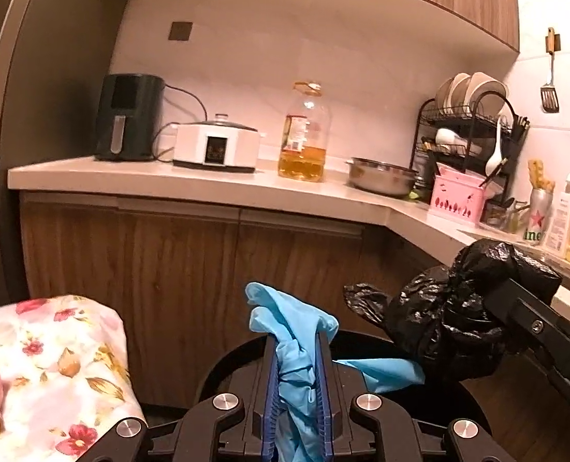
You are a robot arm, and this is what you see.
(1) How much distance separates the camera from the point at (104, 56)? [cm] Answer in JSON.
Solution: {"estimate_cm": 94.3}
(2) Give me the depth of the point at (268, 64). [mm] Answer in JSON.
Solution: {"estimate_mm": 1113}
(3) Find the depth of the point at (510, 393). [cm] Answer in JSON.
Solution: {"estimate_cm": 28.7}
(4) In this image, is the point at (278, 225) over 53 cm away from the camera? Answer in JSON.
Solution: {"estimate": true}
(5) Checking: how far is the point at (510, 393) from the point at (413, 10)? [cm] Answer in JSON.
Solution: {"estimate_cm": 119.6}
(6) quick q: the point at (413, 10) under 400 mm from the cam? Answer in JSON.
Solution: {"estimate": false}
